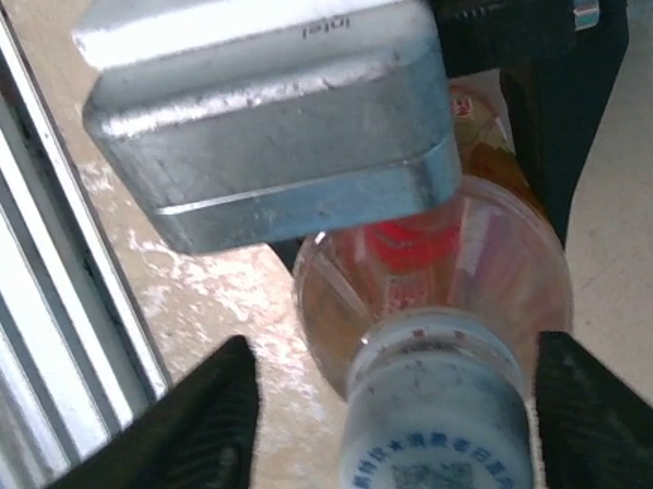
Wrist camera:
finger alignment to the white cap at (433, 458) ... Right 0.2in, down 0.3in
